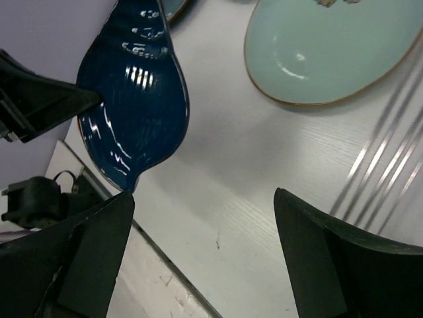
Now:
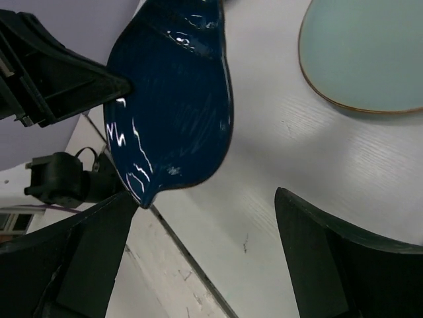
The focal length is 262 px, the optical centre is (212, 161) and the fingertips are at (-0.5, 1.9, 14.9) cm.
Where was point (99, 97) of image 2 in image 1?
[72, 109]
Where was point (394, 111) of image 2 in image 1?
[328, 102]
